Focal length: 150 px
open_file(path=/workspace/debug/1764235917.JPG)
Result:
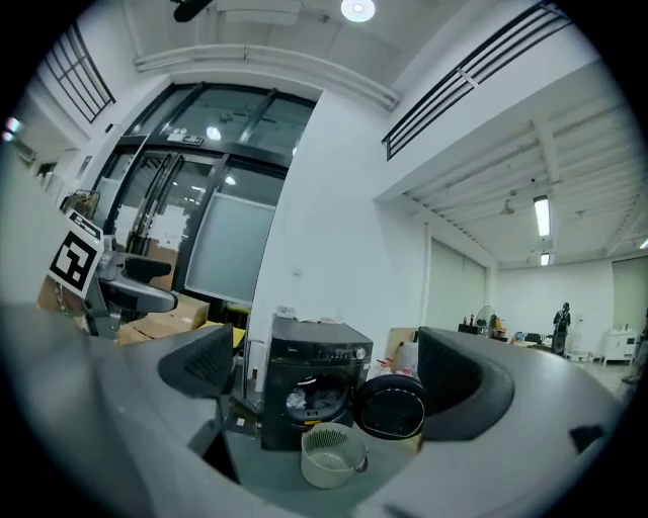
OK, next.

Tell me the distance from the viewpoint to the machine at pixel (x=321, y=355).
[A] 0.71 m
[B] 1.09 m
[A]
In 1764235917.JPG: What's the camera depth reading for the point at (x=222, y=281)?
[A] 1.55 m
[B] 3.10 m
[A]
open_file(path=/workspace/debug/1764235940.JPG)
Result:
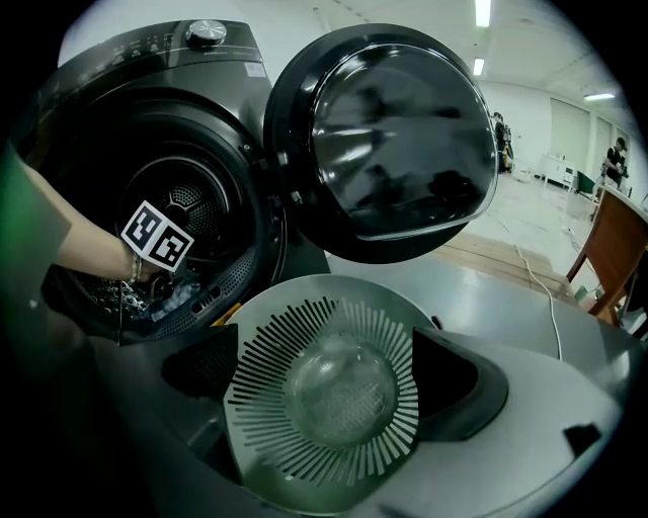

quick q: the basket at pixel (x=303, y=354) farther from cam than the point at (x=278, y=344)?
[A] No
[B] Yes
[B]
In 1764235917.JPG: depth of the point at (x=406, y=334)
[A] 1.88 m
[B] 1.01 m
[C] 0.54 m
[A]
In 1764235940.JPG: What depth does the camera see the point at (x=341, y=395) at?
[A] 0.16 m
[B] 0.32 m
[B]
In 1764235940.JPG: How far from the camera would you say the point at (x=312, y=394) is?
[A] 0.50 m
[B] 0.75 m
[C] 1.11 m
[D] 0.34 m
[D]
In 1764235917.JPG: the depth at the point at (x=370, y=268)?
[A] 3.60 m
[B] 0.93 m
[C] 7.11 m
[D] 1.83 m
[D]
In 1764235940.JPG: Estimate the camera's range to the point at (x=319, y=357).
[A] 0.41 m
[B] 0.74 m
[A]
